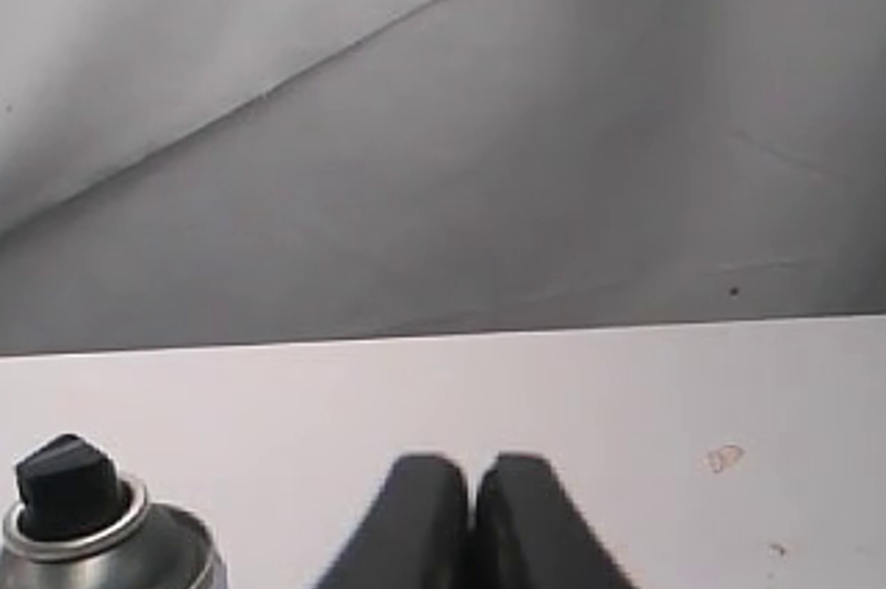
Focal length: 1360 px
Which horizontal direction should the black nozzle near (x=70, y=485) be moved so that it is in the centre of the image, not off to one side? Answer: right
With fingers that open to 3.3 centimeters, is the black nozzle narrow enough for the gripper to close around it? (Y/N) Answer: Y
